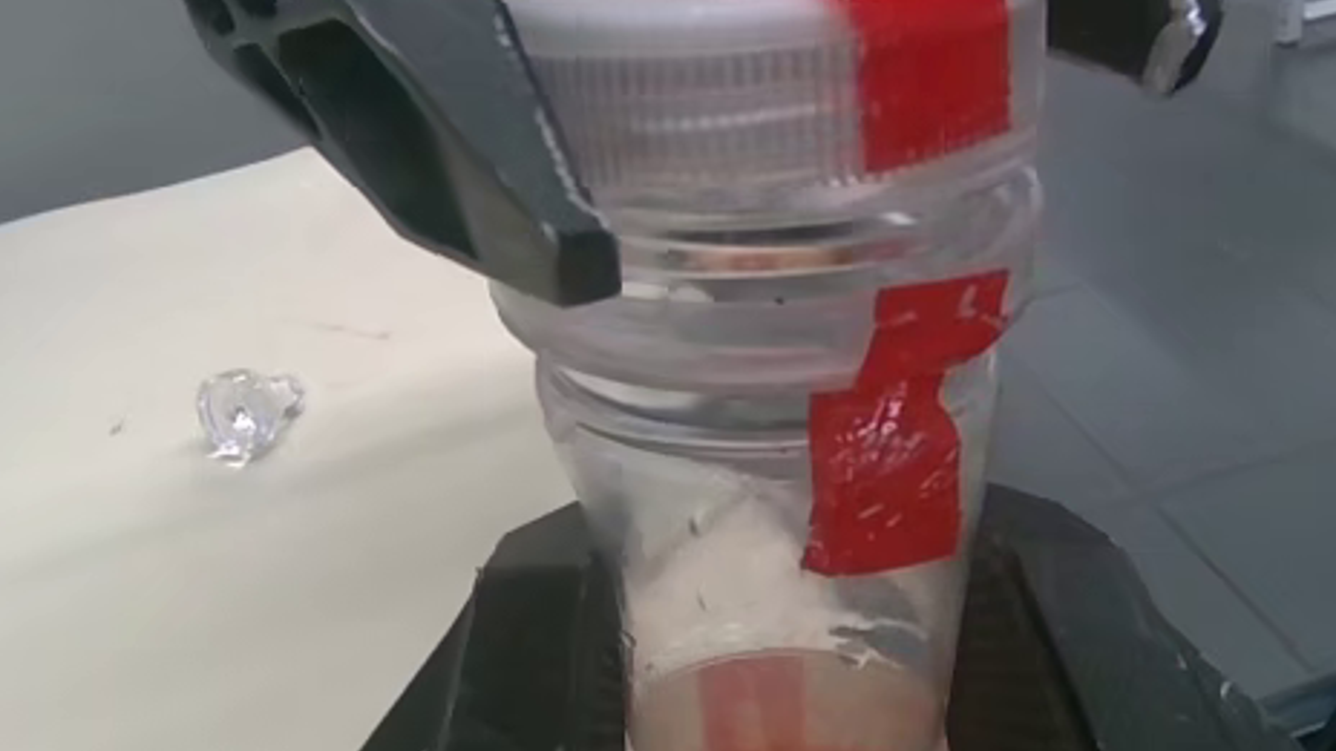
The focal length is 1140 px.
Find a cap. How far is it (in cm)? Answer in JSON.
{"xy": [735, 64], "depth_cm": 6.0}
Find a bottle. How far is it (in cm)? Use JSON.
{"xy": [793, 99], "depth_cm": 6.0}
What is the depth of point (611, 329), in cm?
6.9
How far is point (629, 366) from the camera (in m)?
0.07
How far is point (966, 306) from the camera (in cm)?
6.8
